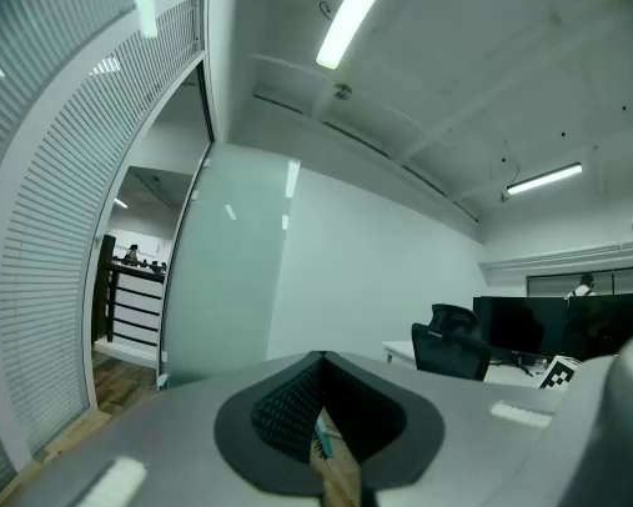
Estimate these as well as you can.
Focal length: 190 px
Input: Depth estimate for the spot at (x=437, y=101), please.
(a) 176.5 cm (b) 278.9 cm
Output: (a) 176.5 cm
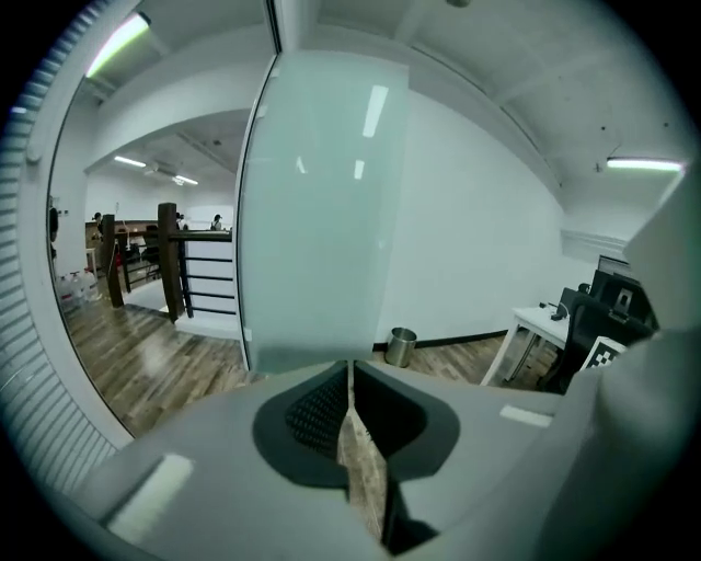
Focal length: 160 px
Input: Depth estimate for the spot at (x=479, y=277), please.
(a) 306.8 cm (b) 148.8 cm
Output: (b) 148.8 cm
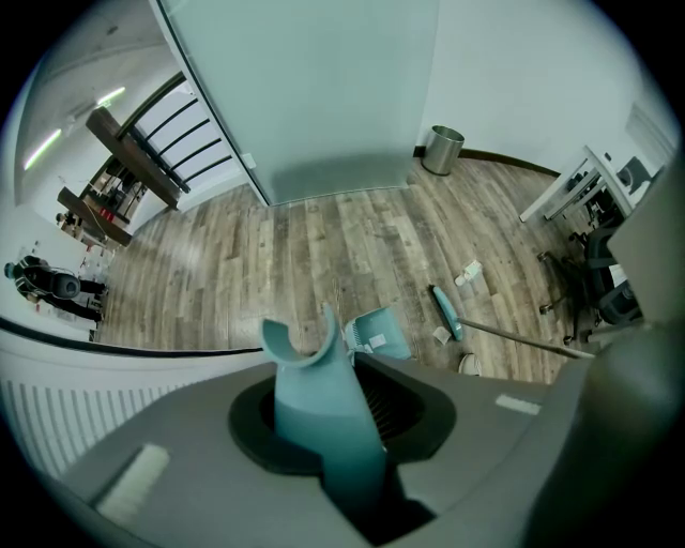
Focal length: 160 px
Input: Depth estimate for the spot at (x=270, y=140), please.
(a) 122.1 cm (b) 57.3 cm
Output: (b) 57.3 cm
